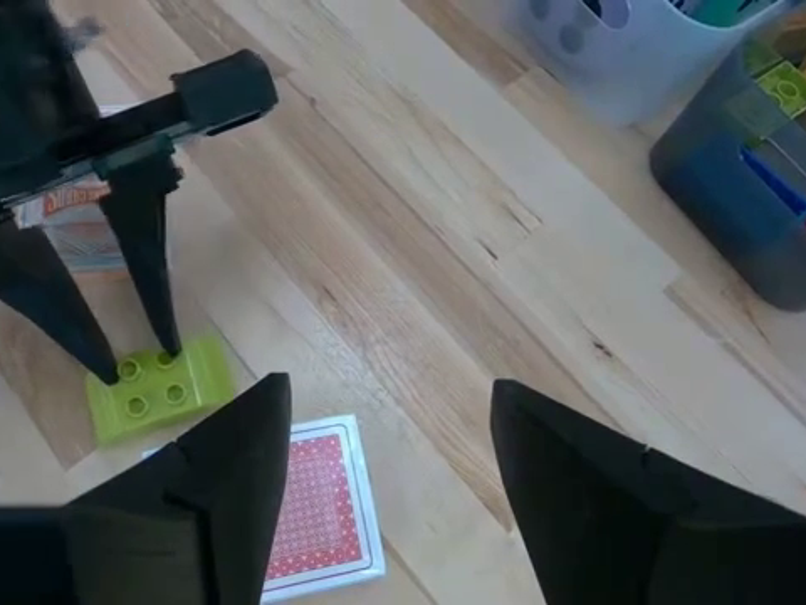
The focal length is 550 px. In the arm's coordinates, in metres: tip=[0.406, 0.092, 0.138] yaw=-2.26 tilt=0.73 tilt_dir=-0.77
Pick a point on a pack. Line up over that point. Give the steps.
Pack: pixel (326, 488)
Going straight down, the gripper lands at: (346, 460)
Offset right in the image ≈ -0.007 m
Offset up in the image ≈ -0.011 m
Image right, in the arm's axes = (cos(yaw), sin(yaw)) = (cos(-2.26), sin(-2.26)) = (-0.636, -0.772)
Image up, in the arm's axes = (-sin(yaw), cos(yaw)) = (0.772, -0.636)
Move = offset right × image right + offset up × image up = -0.007 × (-0.636, -0.772) + (-0.011) × (0.772, -0.636) = (-0.004, 0.012) m
New position = tip + move = (0.406, 0.092) + (-0.004, 0.012) = (0.402, 0.104) m
Distance to move = √((-0.004)² + 0.012²) = 0.013 m
Lined up already (within 0.02 m)? 0.013 < 0.02, so yes
